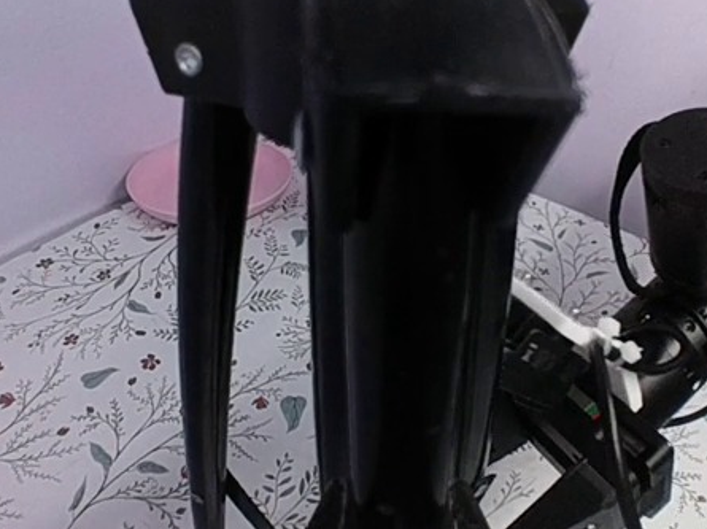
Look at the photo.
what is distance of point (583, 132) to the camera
Estimated at 25.2 in.
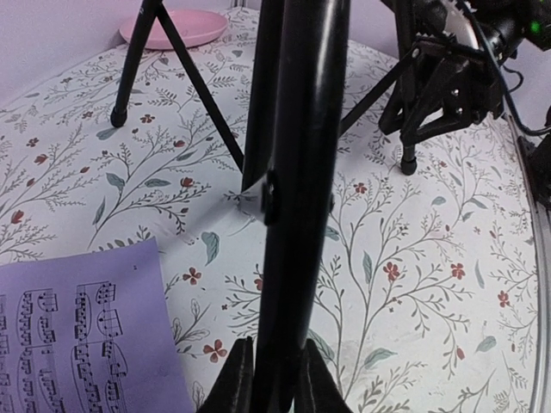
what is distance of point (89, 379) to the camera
Estimated at 5.3 in.
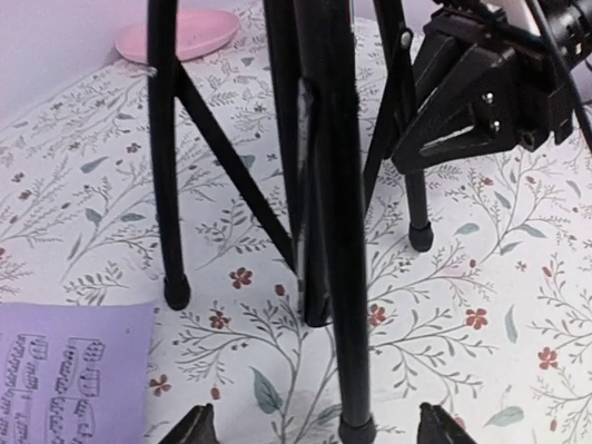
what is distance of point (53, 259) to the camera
Estimated at 10.7 in.
